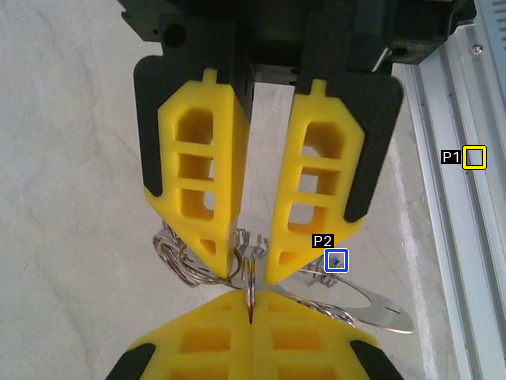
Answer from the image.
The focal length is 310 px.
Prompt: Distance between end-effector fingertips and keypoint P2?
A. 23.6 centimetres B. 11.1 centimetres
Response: A. 23.6 centimetres

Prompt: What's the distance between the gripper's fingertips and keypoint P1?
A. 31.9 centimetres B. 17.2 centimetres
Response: A. 31.9 centimetres

